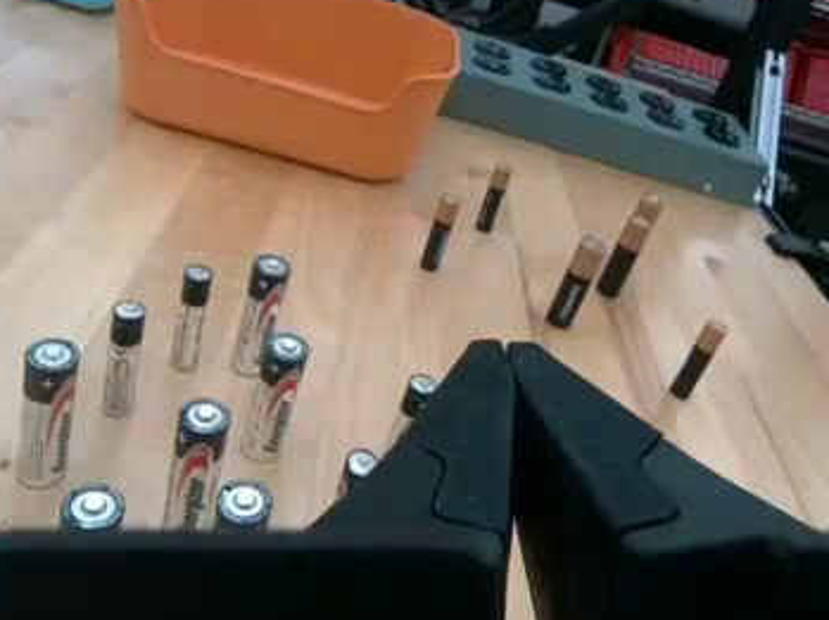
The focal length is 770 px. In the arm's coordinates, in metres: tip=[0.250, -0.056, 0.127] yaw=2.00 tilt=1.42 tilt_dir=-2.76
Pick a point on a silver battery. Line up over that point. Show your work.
Silver battery: at (269, 271)
Where the gripper would land: below the picture
Offset right in the picture ≈ -0.047 m
Offset up in the picture ≈ 0.158 m
Picture right, in the arm's axes = (cos(yaw), sin(yaw)) = (cos(2.00), sin(2.00)) = (-0.416, 0.909)
Picture up, in the arm's axes = (-sin(yaw), cos(yaw)) = (-0.909, -0.416)
Move = offset right * picture right + offset up * picture up = -0.047 * (-0.416, 0.909) + 0.158 * (-0.909, -0.416) = (-0.124, -0.108) m
Target = tip + move = (0.250, -0.056) + (-0.124, -0.108) = (0.126, -0.164) m
Length of the move = sqrt((-0.124)^2 + (-0.108)^2) = 0.164 m
Lined up to begin with (within 0.02 m)? 0.164 >= 0.02, so no
